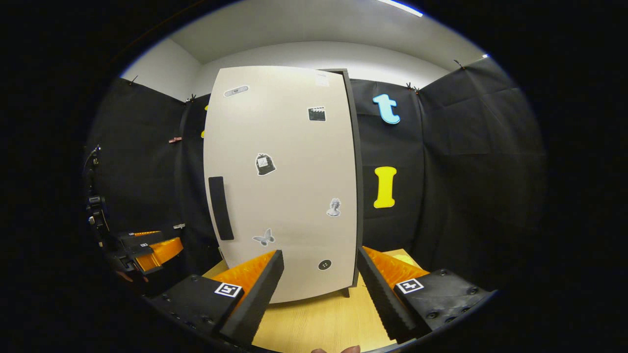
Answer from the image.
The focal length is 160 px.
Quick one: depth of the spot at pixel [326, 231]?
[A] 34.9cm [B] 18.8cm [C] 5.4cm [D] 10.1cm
[A] 34.9cm
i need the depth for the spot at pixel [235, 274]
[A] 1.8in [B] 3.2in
[B] 3.2in
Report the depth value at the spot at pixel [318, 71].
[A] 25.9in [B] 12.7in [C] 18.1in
[B] 12.7in
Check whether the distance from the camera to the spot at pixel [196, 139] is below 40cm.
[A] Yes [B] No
[B] No
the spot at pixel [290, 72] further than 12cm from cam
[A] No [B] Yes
[B] Yes
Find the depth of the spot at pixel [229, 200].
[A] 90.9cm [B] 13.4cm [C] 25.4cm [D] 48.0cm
[C] 25.4cm
